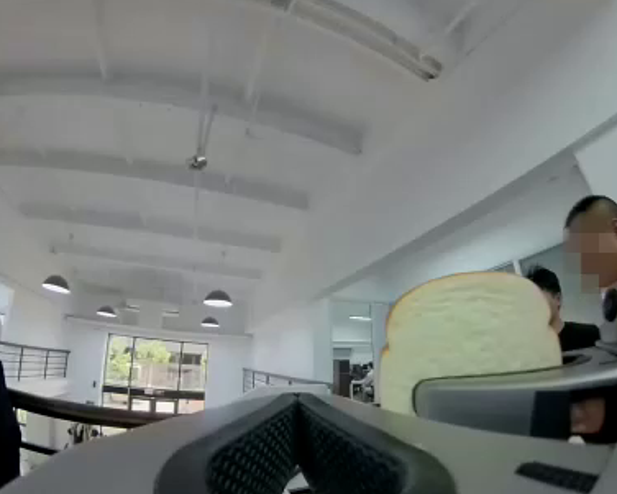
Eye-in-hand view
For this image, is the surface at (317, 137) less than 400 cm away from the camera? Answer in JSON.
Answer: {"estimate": true}
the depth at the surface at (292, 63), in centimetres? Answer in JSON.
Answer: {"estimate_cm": 195.3}
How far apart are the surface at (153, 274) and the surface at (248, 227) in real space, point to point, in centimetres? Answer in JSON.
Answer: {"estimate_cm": 301.0}
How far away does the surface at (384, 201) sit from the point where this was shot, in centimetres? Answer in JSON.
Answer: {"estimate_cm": 240.3}
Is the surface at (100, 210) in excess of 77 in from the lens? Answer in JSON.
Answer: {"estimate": true}
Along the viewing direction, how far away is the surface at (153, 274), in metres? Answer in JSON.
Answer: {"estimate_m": 5.407}
